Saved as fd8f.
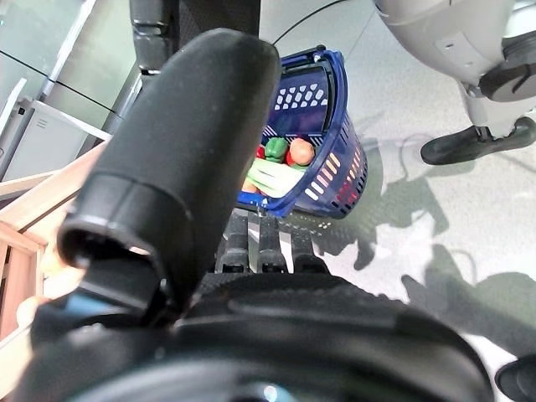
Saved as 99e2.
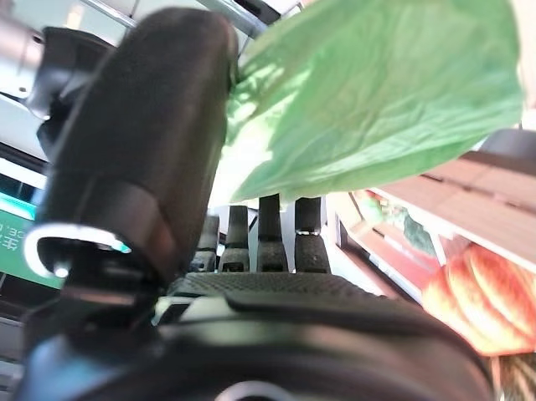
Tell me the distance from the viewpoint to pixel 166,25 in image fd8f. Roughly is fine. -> 146 millimetres
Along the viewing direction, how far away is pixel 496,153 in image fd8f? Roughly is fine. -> 489 millimetres
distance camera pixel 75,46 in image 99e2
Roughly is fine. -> 171 millimetres
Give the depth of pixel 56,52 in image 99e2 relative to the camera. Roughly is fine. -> 167 millimetres
